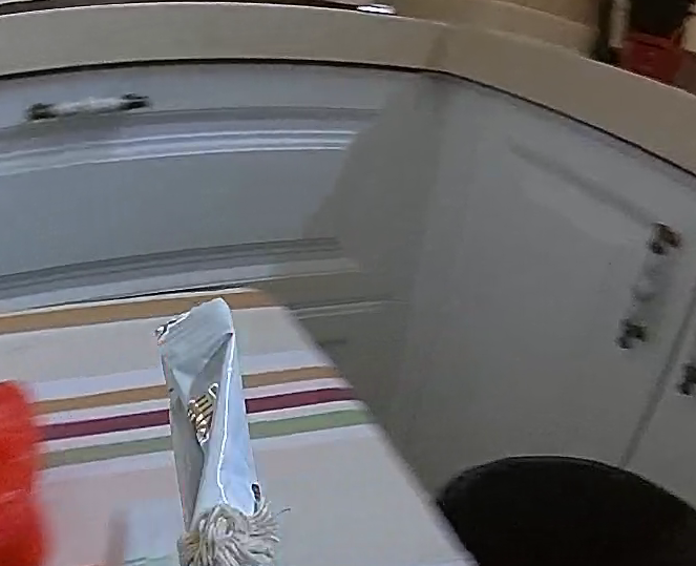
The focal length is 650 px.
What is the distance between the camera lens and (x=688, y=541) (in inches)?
15.07

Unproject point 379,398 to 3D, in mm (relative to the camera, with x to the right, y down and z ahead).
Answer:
(48, 172, 964)

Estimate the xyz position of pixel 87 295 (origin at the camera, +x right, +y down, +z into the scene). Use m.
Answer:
(-0.288, 0.007, 0.681)

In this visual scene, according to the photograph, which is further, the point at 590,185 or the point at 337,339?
the point at 337,339

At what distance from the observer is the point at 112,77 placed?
0.59 meters

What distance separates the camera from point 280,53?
650 mm

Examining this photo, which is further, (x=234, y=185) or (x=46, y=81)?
(x=234, y=185)

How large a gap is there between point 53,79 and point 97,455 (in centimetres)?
44.6

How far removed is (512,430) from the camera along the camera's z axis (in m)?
0.72

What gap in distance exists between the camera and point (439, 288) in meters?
0.83

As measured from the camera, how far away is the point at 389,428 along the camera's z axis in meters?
0.98

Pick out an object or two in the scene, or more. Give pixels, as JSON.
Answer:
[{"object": "frayed string knot", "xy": [227, 544]}]

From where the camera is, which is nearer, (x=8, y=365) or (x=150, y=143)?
(x=8, y=365)

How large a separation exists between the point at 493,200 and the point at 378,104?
16.9cm

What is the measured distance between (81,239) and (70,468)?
1.484 ft

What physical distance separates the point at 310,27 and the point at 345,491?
20.90 inches

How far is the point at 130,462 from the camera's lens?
10.14 inches

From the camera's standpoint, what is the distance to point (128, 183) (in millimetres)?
649
